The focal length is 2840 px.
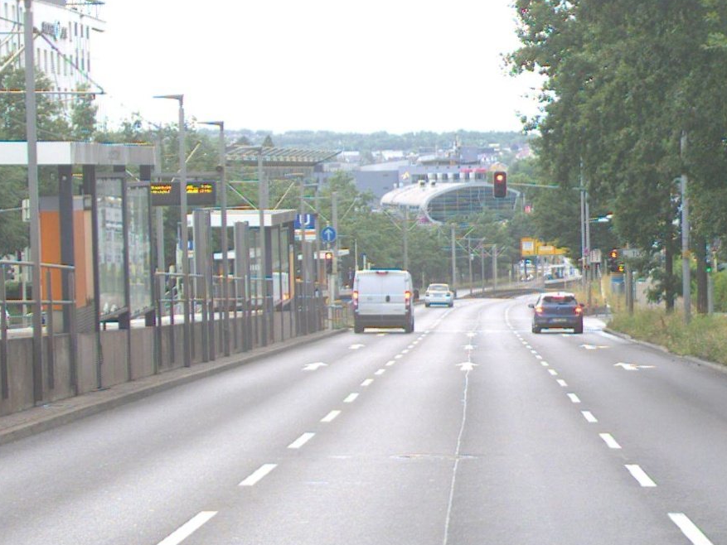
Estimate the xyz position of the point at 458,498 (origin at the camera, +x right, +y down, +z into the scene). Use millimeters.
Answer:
(723, 1721, 21735)

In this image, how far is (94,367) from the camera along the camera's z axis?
38710 mm

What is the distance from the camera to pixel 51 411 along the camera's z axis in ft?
113

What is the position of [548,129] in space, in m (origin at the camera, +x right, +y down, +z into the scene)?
(5.14, -3.97, 79.18)

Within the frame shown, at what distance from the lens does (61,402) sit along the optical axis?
117ft

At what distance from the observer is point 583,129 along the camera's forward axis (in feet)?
261

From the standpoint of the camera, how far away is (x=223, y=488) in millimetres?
22963

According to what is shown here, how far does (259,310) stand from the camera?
211ft

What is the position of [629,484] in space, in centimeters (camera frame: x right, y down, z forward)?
(222, 176, 2367)

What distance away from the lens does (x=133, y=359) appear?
42.6 meters

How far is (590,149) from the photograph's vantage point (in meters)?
79.4

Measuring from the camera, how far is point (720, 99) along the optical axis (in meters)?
49.8
